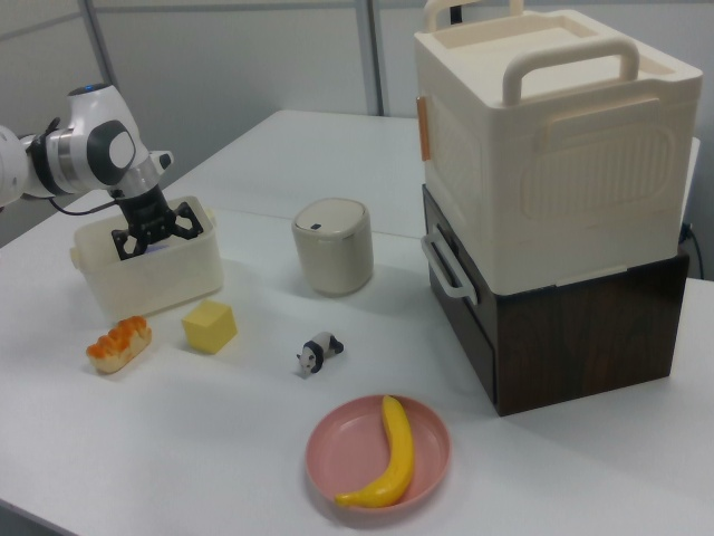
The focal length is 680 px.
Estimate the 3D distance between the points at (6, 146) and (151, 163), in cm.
35.9
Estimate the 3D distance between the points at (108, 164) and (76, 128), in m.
0.071
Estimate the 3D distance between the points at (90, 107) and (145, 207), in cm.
19.0
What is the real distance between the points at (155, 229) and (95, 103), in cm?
25.1
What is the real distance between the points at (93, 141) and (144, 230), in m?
0.235
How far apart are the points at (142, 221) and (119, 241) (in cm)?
6.1
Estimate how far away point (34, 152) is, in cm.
99.6
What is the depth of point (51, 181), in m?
1.003
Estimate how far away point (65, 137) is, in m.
0.992
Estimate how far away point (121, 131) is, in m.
1.030
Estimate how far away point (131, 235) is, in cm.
118.3
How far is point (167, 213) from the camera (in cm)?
119.3
